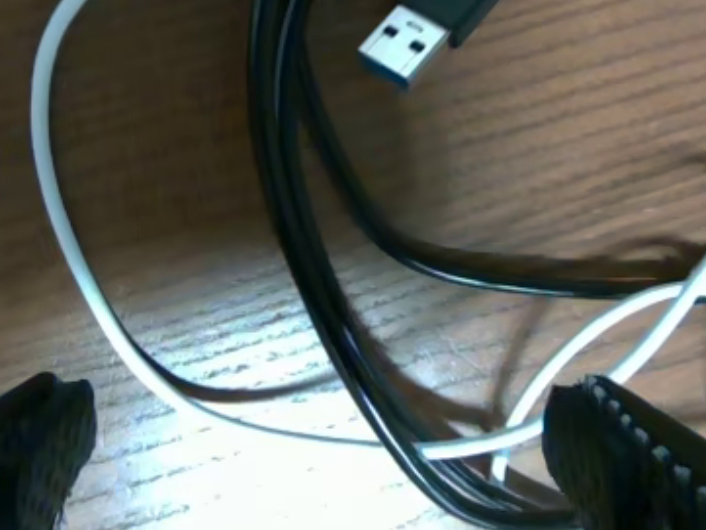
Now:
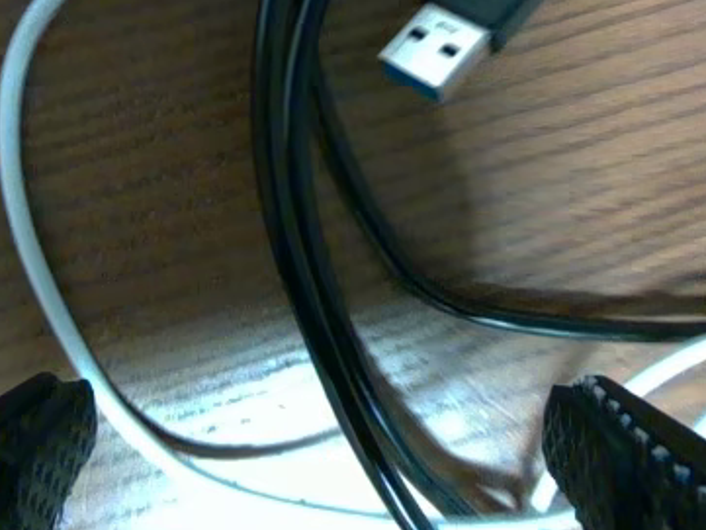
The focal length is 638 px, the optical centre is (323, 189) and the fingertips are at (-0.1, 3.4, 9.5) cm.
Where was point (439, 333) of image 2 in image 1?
[413, 291]
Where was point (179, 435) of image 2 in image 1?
[184, 379]
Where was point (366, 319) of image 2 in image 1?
[348, 278]
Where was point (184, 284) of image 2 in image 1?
[190, 247]
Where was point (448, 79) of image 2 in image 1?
[415, 70]
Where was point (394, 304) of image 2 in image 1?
[374, 264]
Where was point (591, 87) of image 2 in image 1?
[542, 74]
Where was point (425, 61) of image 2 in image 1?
[396, 55]
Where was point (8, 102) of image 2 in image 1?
[40, 87]
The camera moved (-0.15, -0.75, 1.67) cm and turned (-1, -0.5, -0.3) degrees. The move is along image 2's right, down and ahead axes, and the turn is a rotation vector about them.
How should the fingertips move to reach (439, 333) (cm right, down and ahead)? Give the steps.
Same point in image 1: (413, 291)
Lens distortion: small
With the camera's turn undone = (413, 291) rotated by (1, 0.5, 0.3) degrees = (418, 280)
Disparity in y = 280 - 333 = -53 px
Pixels from centre = 280 - 189 = 91 px
Depth = (focal length * move down - pixels from centre * move ahead) / disparity = (638 * (-0.75) - 91 * 1.67) / (-53) = (-478.5 - 151.97) / (-53) = -630.47 / (-53) = 11.9 cm
Right of the camera = (x - centre x) * depth / focal length = (439 - 323) * 11.9 / 638 = 2.2 cm
Down from the camera = (y - centre y) * depth / focal length = (333 - 189) * 11.9 / 638 = 2.7 cm
From the fingertips = (right, down, depth) - fingertips = (2.2, 2.7, 11.9) - (-0.1, 3.4, 9.5) = (2.3, -0.7, 2.4) cm
Between the fingers? no
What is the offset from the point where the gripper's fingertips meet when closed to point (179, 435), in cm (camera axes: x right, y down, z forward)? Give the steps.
Same point in image 1: (184, 379)
Lens distortion: small
With the camera's turn undone = (184, 379) rotated by (1, 0.5, 0.3) degrees = (190, 366)
Disparity in y = 366 - 435 = -69 px
Pixels from centre = 366 - 189 = 177 px
Depth = (focal length * move down - pixels from centre * move ahead) / disparity = (638 * (-0.75) - 177 * 1.67) / (-69) = (-478.5 - 295.59) / (-69) = -774.09 / (-69) = 11.2 cm
Right of the camera = (x - centre x) * depth / focal length = (179 - 323) * 11.2 / 638 = -2.5 cm
Down from the camera = (y - centre y) * depth / focal length = (435 - 189) * 11.2 / 638 = 4.3 cm
From the fingertips = (right, down, depth) - fingertips = (-2.5, 4.3, 11.2) - (-0.1, 3.4, 9.5) = (-2.4, 0.9, 1.7) cm
Between the fingers? maybe
